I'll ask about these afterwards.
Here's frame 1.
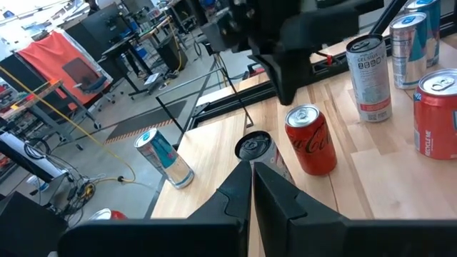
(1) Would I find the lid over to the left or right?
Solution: right
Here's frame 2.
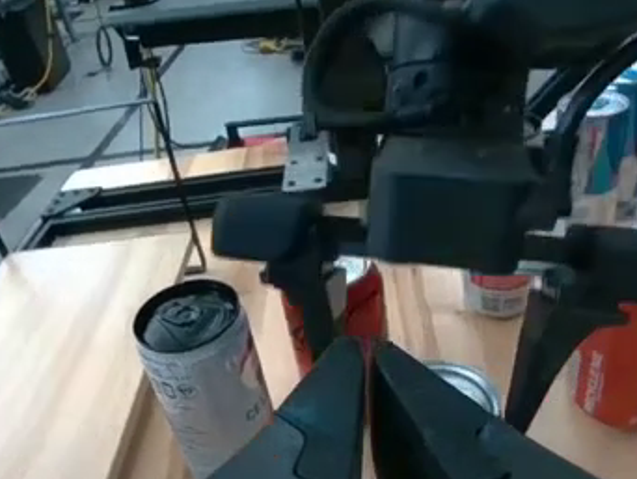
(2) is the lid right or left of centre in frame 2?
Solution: left
